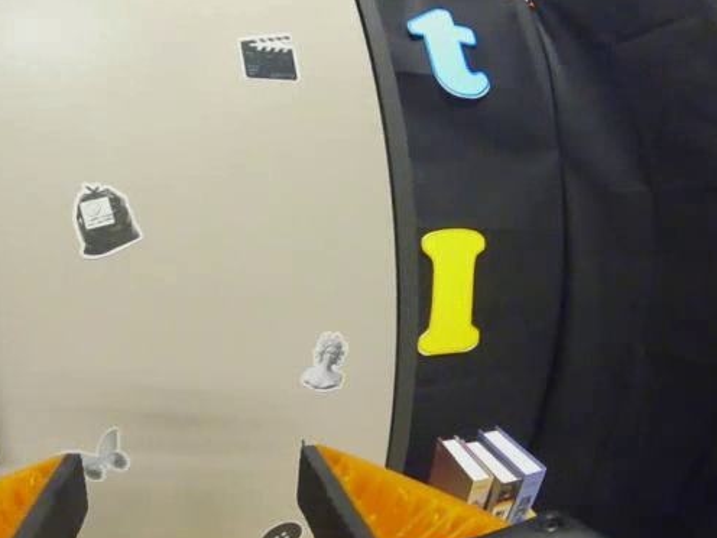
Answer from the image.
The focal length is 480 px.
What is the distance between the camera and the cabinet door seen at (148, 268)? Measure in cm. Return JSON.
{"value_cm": 28.2}
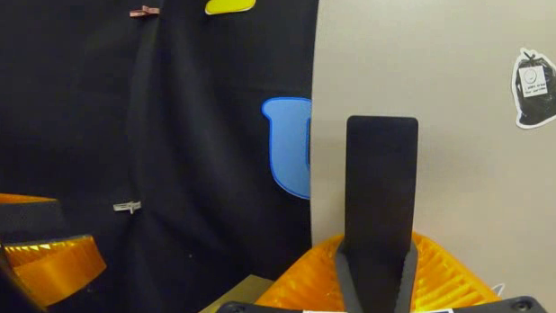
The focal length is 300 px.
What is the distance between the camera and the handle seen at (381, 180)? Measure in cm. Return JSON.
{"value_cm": 13.2}
